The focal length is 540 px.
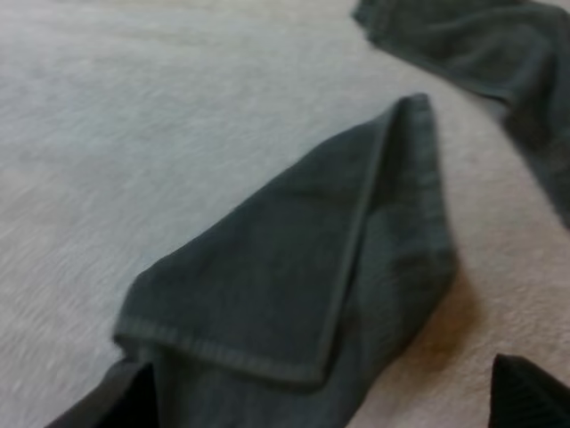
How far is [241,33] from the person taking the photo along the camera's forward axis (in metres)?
0.498

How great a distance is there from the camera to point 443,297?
41.1 cm

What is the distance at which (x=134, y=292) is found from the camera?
421 mm

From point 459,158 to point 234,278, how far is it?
0.207 m

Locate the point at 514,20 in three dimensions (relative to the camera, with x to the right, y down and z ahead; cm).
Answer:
(18.0, -16.3, 44.1)

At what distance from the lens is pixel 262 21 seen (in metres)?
0.499

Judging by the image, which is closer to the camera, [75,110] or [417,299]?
[417,299]

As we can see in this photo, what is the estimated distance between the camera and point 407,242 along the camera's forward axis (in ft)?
1.374

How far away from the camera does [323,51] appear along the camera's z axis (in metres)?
0.485

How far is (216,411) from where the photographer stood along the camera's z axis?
15.46 inches

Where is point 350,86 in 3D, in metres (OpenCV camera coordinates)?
(0.051, -0.118, 0.473)

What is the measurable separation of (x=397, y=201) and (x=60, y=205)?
0.929ft

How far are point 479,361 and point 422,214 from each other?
4.61 inches

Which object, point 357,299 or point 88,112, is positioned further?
point 88,112

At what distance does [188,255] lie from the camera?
0.428 meters

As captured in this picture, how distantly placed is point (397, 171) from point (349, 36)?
136 mm

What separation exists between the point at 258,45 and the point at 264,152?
10.5 centimetres

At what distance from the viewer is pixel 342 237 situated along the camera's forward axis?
1.389 ft

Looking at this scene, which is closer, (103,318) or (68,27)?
(103,318)

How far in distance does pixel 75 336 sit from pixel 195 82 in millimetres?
238

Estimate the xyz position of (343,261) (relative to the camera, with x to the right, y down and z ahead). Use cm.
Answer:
(4.0, 3.0, 41.6)
